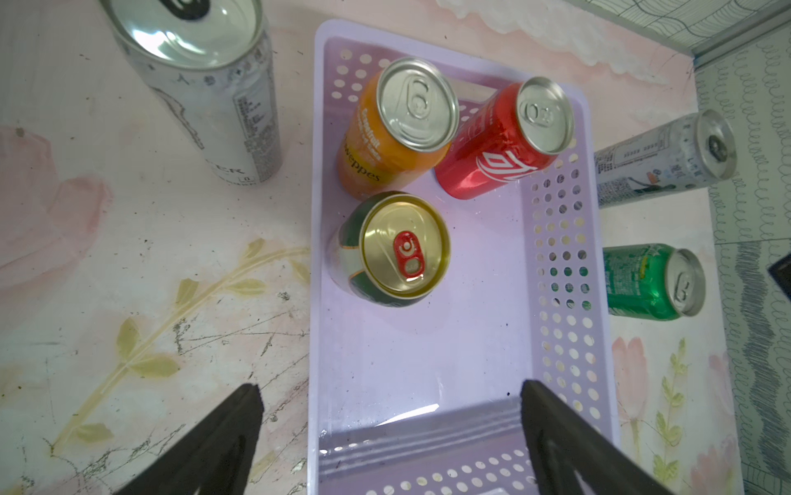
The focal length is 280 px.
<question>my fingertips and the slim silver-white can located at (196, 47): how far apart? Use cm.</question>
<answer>13.9 centimetres</answer>
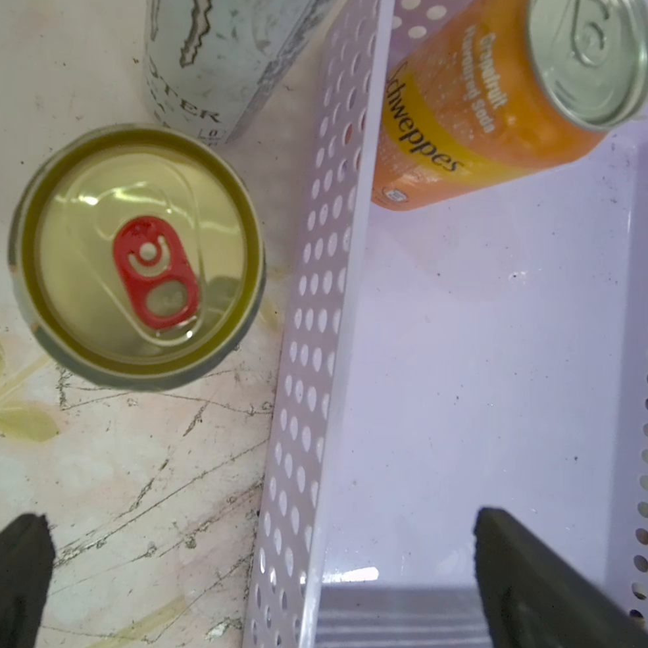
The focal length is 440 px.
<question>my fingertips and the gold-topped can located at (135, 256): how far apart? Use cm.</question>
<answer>6.4 centimetres</answer>
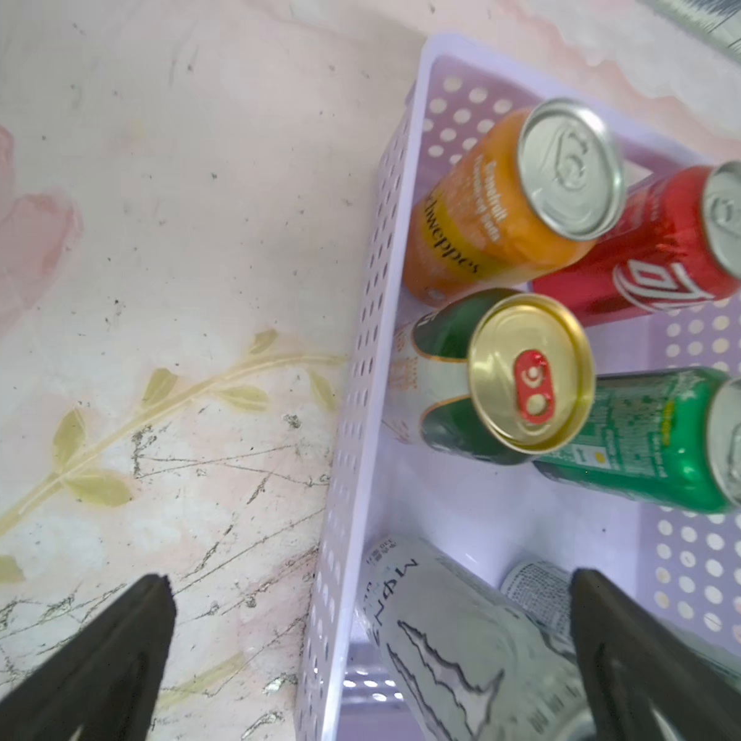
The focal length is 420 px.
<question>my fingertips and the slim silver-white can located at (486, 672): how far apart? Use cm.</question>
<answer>6.2 centimetres</answer>
